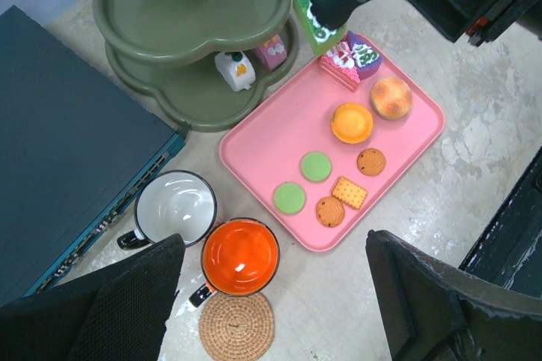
Question: If the camera pans left, will the white mug drift toward the middle of the frame?
Answer: yes

Question: If the photo were rotated 180 degrees, which side of the white mug would the square cracker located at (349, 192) be on, left or right?
Answer: left

Question: Measuring the gap starting at the square cracker and ending at the gripper, which direction would the ruler point, from the camera's view, right or left?
Answer: left

